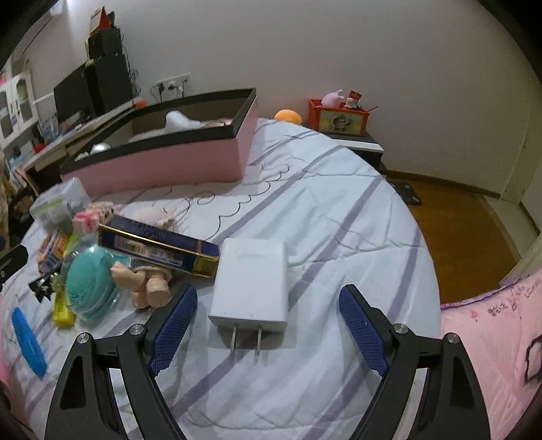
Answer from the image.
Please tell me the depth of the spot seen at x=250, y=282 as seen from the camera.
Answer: 0.102 m
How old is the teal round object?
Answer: Can't tell from the photo
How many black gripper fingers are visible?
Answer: Two fingers
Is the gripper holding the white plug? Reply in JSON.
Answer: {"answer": "no"}
